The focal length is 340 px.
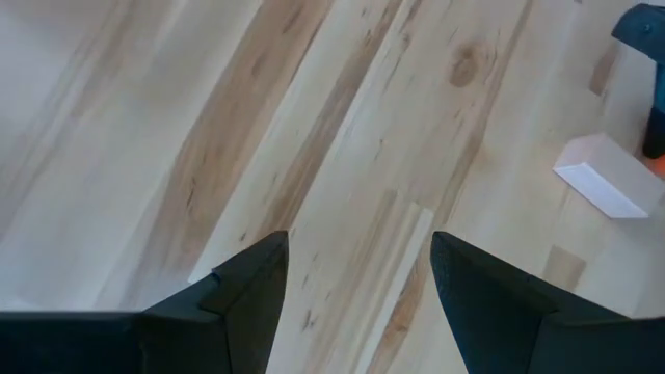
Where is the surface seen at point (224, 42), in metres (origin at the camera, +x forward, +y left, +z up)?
(0.230, 0.076, 0.102)

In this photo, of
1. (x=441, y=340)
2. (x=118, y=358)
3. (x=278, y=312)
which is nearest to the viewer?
(x=118, y=358)

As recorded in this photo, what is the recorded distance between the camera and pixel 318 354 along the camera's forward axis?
0.223 meters

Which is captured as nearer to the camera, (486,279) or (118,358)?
(118,358)

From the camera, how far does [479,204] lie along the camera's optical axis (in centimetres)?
24.6

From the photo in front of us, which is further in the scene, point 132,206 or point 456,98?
point 456,98

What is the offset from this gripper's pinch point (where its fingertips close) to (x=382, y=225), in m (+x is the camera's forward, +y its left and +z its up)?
(0.126, -0.023, -0.006)

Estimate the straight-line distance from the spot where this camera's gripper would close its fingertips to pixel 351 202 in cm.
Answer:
12.4

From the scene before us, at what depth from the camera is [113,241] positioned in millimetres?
210

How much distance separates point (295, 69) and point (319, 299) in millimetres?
159

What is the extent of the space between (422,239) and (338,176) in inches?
2.94

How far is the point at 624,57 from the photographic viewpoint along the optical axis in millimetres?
274

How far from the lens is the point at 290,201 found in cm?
22.8

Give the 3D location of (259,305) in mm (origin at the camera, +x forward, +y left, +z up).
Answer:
(76, 17, -26)

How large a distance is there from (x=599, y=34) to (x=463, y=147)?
15.6 centimetres

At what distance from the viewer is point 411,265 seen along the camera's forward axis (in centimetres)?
23.6

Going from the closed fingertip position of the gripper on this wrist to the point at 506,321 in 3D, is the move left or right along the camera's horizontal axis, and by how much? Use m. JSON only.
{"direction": "right", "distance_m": 0.025}

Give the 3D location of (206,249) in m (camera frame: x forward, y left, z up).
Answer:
(0.218, 0.083, -0.039)

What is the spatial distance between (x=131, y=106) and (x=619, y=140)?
0.365m

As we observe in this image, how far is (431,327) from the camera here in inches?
9.24

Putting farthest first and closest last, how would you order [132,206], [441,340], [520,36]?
[520,36]
[441,340]
[132,206]

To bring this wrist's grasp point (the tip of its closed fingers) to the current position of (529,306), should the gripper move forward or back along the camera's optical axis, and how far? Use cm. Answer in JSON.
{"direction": "back", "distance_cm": 4.7}

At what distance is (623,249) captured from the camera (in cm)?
26.0

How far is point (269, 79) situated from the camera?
232 millimetres

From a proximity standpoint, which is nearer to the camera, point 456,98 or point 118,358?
point 118,358

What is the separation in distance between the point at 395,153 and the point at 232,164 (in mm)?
113

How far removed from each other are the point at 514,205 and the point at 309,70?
0.593 ft
